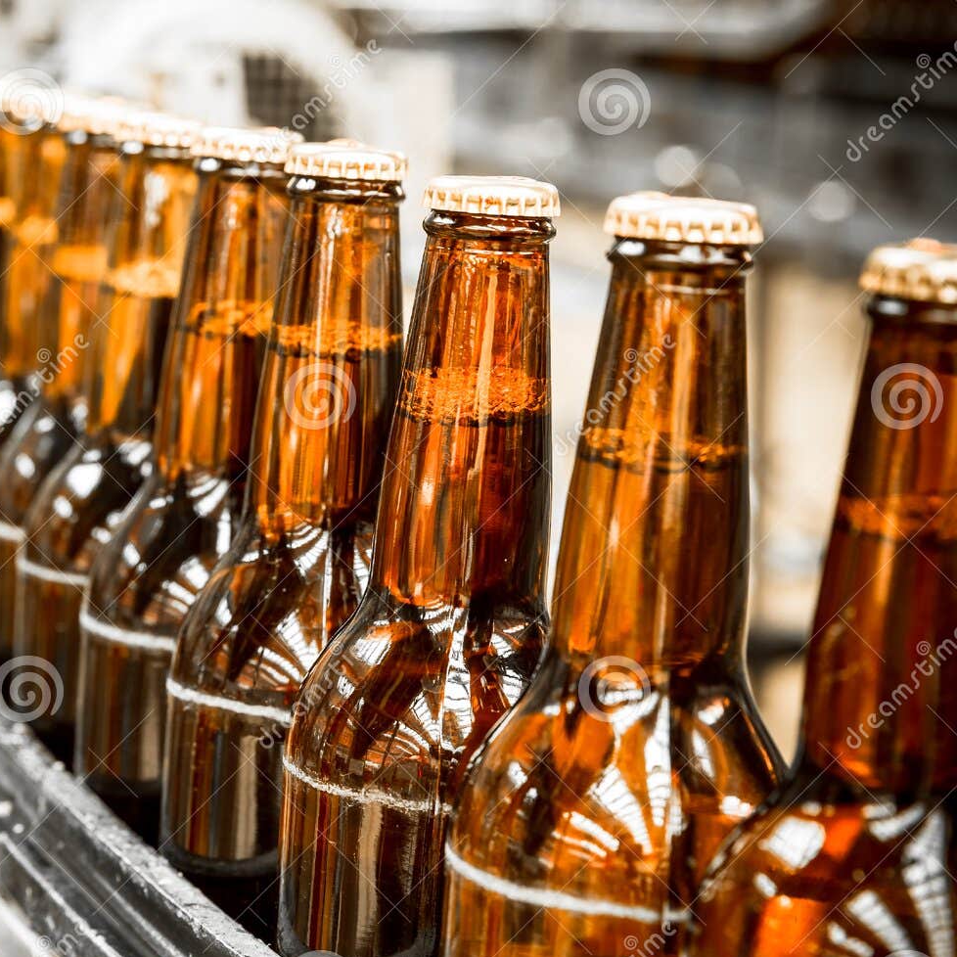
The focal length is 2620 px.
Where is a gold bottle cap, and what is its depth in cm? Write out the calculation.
Location: (682, 219)
Opposite edges: (605, 215), (760, 224)
Size in pixels = √((760 - 605)² + (224 - 215)²) = 155 px
Actual size ≈ 3.2 cm
Depth = focal length · actual size / size in pixels = 2620 · 3.2 / 155 = 54.1 cm
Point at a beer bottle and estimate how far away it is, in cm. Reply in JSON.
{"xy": [429, 603], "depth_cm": 63.6}
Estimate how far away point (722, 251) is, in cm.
54.1
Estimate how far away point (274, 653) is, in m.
0.688
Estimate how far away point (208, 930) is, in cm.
63.3
